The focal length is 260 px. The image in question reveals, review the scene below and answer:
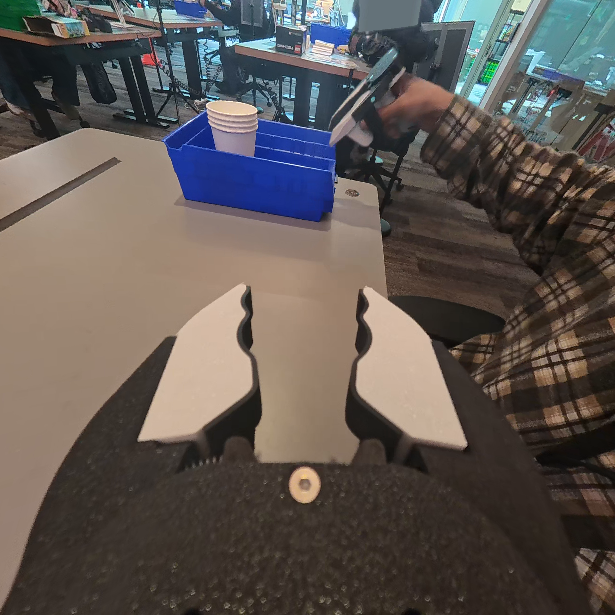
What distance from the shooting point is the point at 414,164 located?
2.972 meters

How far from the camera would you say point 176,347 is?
0.085 metres

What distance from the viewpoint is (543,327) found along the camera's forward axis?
0.979ft

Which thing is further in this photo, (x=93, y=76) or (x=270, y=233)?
(x=93, y=76)

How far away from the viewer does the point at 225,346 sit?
0.283ft

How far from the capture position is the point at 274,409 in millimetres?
264

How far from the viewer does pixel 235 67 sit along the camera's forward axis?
3.634m

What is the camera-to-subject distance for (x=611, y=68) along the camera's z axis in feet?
7.107

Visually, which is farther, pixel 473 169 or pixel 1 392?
pixel 473 169

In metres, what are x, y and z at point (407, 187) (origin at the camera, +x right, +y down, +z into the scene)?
(0.976, -1.171, 2.525)

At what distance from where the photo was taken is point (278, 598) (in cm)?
3.7

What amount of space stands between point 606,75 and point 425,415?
3821mm

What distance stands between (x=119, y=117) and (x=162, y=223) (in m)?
3.370

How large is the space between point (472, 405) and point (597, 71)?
12.773 feet

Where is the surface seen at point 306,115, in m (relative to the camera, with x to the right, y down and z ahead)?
(-0.009, -1.162, 1.561)

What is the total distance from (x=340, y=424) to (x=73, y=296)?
1.160ft

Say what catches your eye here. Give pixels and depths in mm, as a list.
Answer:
- plaid sleeve (532, 233): 381 mm
- dark chair seat (449, 319): 447 mm
- bin (253, 181): 450 mm

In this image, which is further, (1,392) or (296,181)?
(296,181)
